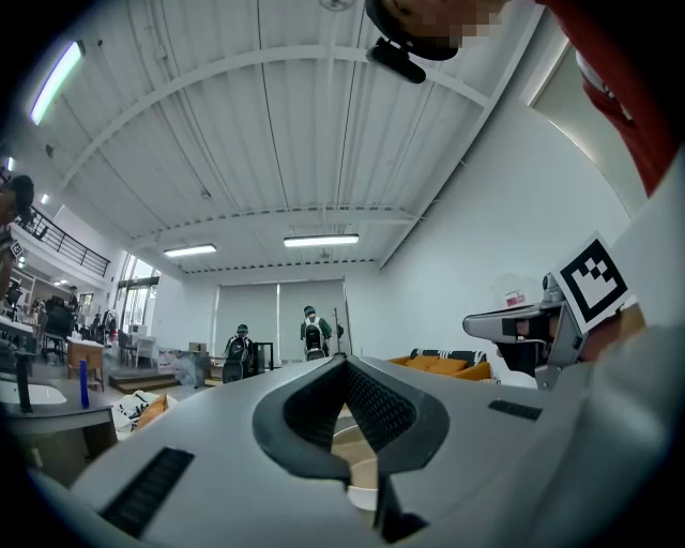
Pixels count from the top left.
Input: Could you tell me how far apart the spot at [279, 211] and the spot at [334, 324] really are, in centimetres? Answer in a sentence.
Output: The Euclidean distance from the spot at [279, 211] to the spot at [334, 324] measures 277 centimetres.
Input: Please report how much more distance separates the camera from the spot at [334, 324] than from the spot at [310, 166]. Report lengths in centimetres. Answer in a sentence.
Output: How much farther the spot at [334, 324] is than the spot at [310, 166] from the camera: 216 centimetres.
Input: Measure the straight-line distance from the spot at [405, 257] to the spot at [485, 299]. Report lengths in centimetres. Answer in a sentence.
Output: The Euclidean distance from the spot at [405, 257] to the spot at [485, 299] measures 185 centimetres.
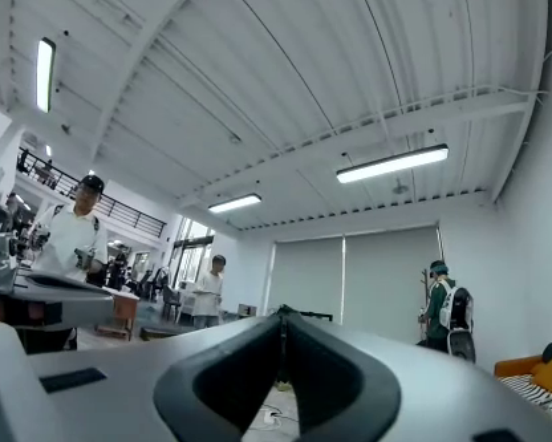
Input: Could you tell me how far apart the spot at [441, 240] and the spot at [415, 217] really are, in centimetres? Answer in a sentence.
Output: The Euclidean distance from the spot at [441, 240] to the spot at [415, 217] measures 56 centimetres.
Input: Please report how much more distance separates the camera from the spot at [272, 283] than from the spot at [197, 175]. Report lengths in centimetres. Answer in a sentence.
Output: How much farther the spot at [272, 283] is than the spot at [197, 175] from the camera: 109 centimetres.
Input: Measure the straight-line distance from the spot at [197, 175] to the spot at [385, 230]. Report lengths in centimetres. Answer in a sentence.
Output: The Euclidean distance from the spot at [197, 175] to the spot at [385, 230] measures 334 centimetres.
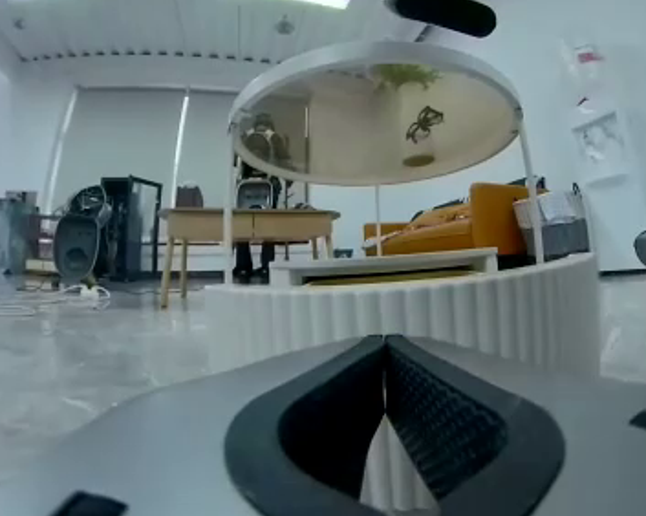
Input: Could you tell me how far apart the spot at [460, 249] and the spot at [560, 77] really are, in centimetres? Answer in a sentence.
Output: The Euclidean distance from the spot at [460, 249] to the spot at [560, 77] measures 117 centimetres.
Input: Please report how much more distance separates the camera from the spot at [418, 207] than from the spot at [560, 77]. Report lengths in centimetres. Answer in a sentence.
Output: How much farther the spot at [418, 207] is than the spot at [560, 77] from the camera: 198 centimetres.
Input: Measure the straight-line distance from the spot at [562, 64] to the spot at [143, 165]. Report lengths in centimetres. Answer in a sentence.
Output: The Euclidean distance from the spot at [562, 64] to the spot at [143, 165] measures 427 centimetres.
